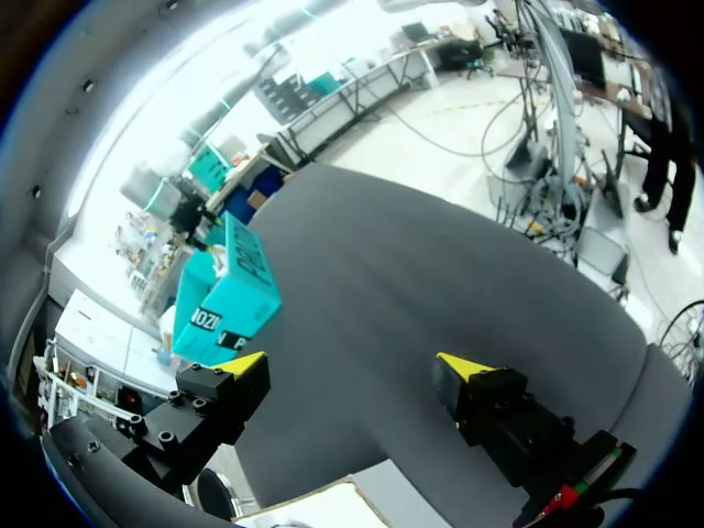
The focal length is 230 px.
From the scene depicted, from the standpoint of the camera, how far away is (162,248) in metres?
2.453

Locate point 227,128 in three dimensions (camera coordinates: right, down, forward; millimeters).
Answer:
(-1591, -1796, 2229)

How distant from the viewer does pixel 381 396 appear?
11.64 inches

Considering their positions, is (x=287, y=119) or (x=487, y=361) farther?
(x=287, y=119)

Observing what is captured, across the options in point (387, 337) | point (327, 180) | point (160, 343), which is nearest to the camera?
point (387, 337)

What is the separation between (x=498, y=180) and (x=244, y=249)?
1087 mm

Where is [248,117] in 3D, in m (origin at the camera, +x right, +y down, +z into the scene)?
(-1.344, -1.962, 2.294)

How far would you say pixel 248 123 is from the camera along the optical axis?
2341 mm

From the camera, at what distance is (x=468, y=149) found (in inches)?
62.83

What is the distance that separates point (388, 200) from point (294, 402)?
464 millimetres

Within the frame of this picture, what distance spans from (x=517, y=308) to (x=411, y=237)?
0.231 metres

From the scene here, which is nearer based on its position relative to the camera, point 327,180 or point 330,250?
point 330,250

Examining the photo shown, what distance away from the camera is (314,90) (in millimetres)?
2161

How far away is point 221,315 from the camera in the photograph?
44.5cm

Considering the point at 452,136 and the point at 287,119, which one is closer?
the point at 452,136

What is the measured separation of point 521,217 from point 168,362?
3.762 metres

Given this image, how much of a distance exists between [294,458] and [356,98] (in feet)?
12.569

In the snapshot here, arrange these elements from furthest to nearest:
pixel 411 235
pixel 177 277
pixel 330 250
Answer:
pixel 177 277 → pixel 330 250 → pixel 411 235

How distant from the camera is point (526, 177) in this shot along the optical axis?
0.780 m

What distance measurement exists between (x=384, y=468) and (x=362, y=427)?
73 millimetres

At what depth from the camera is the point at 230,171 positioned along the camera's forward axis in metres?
2.305

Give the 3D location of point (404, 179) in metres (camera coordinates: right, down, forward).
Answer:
(0.428, -0.745, 1.794)

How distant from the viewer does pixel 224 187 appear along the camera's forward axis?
7.053 feet
